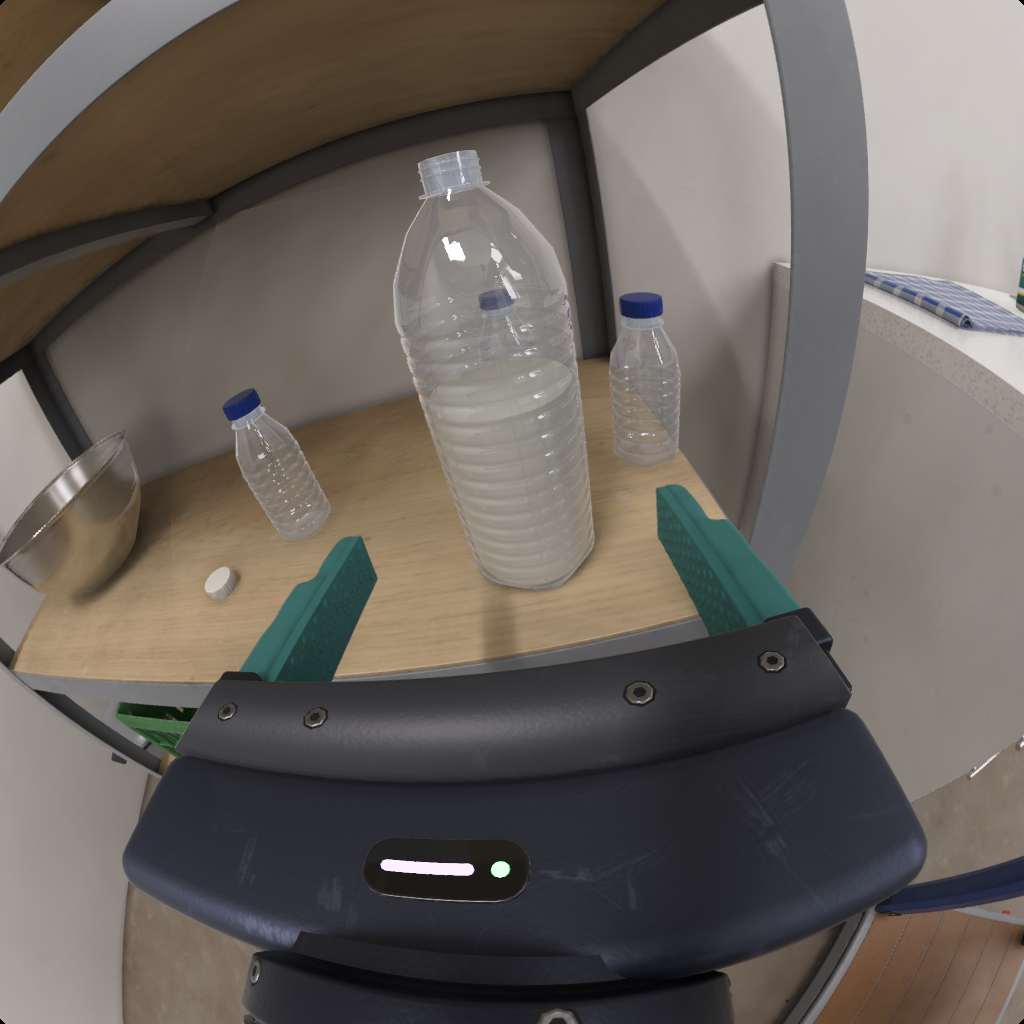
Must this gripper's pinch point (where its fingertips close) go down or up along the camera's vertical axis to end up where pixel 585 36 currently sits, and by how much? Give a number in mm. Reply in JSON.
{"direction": "up", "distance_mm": 335}

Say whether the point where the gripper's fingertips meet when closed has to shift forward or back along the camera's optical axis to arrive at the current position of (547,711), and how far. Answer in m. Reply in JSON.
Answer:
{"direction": "back", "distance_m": 0.097}

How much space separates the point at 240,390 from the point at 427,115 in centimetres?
42.5

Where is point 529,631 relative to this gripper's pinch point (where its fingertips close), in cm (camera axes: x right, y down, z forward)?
(1.2, 6.1, 9.5)

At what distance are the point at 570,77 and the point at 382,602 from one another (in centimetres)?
49.6

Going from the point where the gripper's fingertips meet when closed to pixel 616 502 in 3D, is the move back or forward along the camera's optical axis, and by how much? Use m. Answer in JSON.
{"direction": "forward", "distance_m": 0.164}

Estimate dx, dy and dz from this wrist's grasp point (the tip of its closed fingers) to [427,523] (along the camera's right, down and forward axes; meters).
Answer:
(-0.065, 0.000, 0.186)

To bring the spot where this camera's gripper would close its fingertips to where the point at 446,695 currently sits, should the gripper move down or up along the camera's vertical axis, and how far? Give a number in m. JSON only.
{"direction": "down", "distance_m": 0.019}

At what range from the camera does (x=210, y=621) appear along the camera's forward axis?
296 mm

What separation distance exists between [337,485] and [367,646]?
0.206 metres

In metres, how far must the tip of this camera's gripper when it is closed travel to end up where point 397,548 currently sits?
0.192

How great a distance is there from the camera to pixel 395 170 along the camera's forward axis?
361mm

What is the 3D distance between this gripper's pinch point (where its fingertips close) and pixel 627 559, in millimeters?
145

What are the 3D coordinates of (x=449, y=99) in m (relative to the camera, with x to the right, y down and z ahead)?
(-0.061, -0.406, 0.287)

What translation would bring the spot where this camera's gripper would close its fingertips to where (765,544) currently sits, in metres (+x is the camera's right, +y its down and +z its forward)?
(0.128, 0.008, 0.039)

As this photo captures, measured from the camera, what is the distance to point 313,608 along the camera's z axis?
113mm

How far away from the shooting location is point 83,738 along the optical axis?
70.3cm

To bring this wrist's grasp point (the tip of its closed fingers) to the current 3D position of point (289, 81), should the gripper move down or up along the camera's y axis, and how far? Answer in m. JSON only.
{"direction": "up", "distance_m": 0.272}

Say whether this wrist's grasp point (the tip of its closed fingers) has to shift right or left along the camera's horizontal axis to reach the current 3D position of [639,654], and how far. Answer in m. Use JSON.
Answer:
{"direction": "right", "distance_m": 0.021}

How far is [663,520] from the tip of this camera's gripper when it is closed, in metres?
0.054
